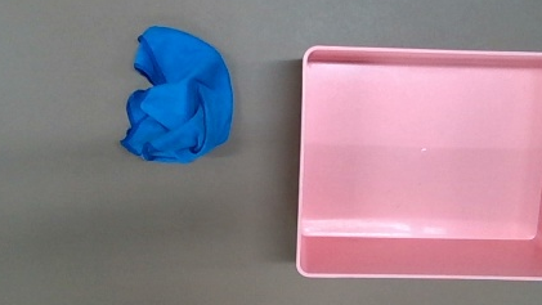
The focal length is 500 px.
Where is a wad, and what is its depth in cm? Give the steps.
Location: (179, 112)
Endpoints: (171, 162), (192, 35)
Span in pixels = √((192 − 171)² + (162 − 35)²) = 129 px
Actual span ≈ 15.1 cm
Distance = focal length × actual span / span in pixels = 500 × 15.1 / 129 = 58.5 cm
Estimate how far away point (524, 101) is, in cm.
60.1
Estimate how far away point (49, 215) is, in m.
0.632
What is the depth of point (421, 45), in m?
0.593
